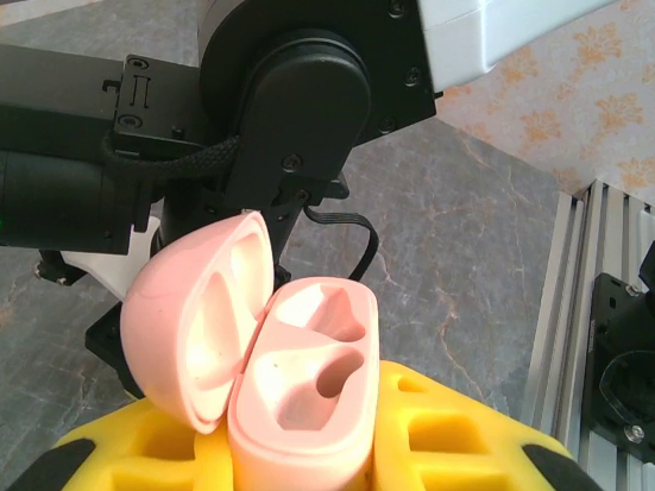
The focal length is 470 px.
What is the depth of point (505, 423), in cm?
6.6
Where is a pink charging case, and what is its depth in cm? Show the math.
Location: (288, 362)
Edge pixels: (126, 357), (378, 357)
Size in the image = 378 - 126 = 252 px
Physical size ≈ 3.8 cm
Distance from the camera = focal length · physical size / size in the image = 470 · 3.8 / 252 = 7.1 cm
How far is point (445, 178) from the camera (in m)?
0.575
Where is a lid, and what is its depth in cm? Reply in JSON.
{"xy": [193, 312], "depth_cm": 6.5}
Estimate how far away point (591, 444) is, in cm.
36.6
